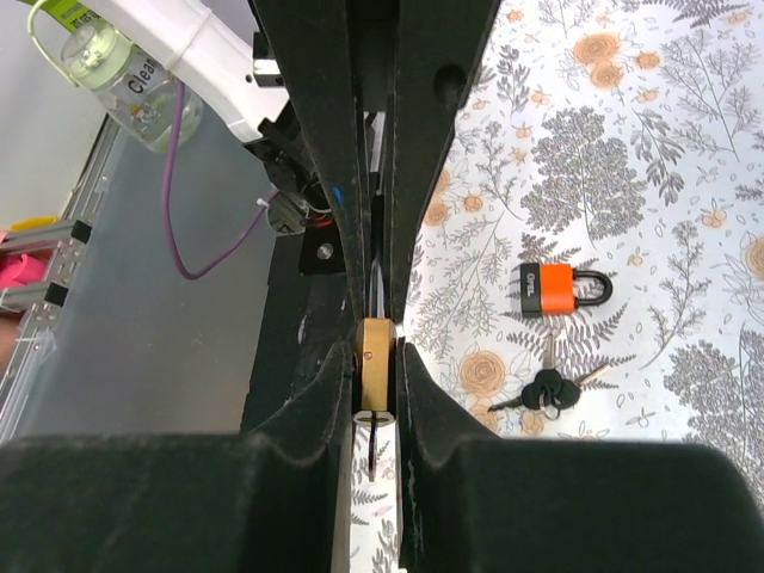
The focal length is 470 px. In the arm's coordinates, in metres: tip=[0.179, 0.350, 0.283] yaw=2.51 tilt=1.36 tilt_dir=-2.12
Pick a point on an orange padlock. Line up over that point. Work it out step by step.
Orange padlock: pixel (547, 285)
Going straight down, the gripper lands at: (378, 352)
Error right in the image ≈ 0.050 m
Error up in the image ≈ 0.130 m
Image right, in the arm's axes = (cos(yaw), sin(yaw)) = (cos(2.51), sin(2.51)) = (-0.807, 0.590)
Image up, in the arm's axes = (-sin(yaw), cos(yaw)) = (-0.590, -0.807)
Move = error right * image right + error up * image up = 0.050 * (-0.807, 0.590) + 0.130 * (-0.590, -0.807) = (-0.117, -0.075) m
New position = tip + move = (0.179, 0.350) + (-0.117, -0.075) = (0.062, 0.275) m
Distance to move = sqrt((-0.117)^2 + (-0.075)^2) = 0.139 m
Lined up to begin with (within 0.02 m)? 0.139 >= 0.02, so no
